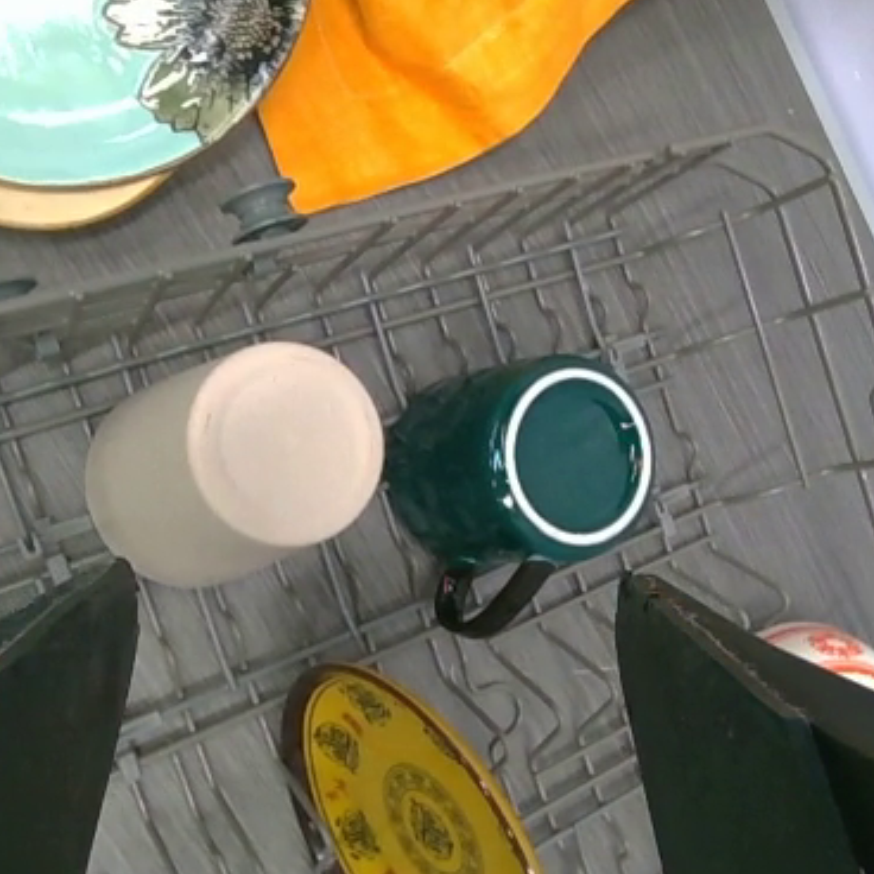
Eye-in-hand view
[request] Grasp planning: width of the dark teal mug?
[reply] About 109mm across.
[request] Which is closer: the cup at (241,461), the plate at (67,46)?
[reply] The cup sits closer.
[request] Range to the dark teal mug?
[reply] Somewhere near 351mm.
